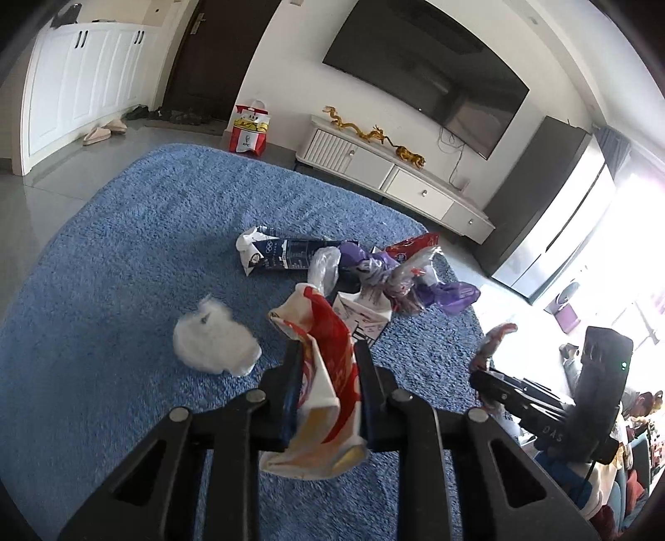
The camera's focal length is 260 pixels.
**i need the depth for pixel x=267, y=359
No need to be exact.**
8 in

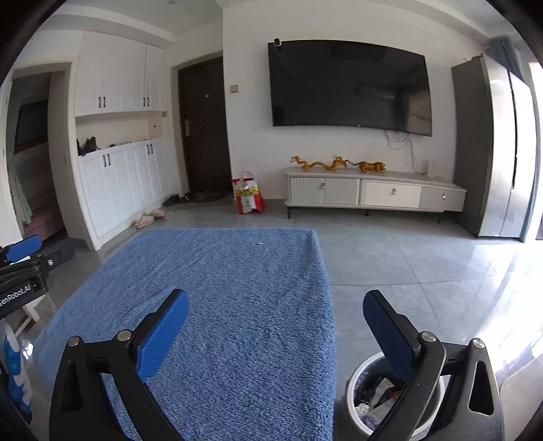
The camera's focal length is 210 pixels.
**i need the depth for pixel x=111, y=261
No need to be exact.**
18 in

